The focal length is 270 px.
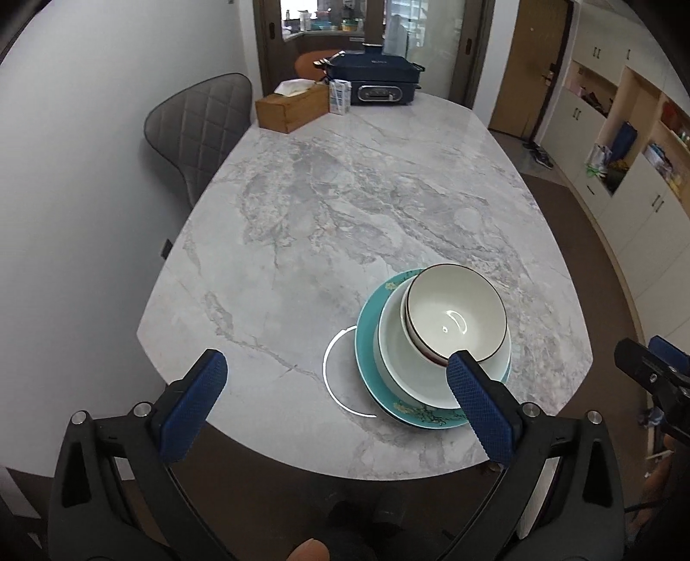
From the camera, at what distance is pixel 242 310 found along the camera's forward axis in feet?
1.22

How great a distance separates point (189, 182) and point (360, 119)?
635mm

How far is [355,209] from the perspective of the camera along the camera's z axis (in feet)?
1.60

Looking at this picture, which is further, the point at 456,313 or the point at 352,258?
the point at 352,258

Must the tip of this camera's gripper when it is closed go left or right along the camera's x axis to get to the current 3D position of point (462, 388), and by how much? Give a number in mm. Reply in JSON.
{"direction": "right", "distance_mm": 53}

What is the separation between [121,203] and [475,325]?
3.277 ft

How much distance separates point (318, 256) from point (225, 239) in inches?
6.87

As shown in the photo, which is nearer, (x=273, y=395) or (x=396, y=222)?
(x=273, y=395)

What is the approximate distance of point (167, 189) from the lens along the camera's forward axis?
909 mm

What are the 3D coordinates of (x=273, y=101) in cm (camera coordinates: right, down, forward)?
(-16.9, -47.6, 59.4)

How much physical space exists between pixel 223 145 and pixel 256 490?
1.39 metres

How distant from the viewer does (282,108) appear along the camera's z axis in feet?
1.93

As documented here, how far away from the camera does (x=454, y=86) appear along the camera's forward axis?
4.983ft

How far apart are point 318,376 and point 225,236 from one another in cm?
29.5

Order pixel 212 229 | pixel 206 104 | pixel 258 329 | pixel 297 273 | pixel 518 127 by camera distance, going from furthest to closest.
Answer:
pixel 518 127 > pixel 206 104 > pixel 212 229 > pixel 297 273 > pixel 258 329

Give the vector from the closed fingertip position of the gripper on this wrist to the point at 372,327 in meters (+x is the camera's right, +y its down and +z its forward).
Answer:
(0.043, 0.024, 0.177)

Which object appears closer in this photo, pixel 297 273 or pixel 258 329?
pixel 258 329

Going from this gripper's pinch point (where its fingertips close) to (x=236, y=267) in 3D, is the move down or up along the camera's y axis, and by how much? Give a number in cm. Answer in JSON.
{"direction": "up", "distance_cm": 5.2}

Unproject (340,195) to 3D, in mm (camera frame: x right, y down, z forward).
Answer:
(9, -161, 509)

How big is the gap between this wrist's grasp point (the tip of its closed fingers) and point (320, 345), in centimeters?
22.5

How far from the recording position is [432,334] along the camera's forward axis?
24.6cm

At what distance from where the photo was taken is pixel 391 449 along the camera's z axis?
27.1 cm

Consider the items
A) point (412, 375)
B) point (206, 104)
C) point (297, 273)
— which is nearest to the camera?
point (412, 375)

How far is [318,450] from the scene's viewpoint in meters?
0.27

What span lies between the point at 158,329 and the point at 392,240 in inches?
16.32

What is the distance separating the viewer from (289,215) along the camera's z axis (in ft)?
1.57

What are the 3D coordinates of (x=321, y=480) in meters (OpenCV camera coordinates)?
(-0.056, 0.804, 0.840)
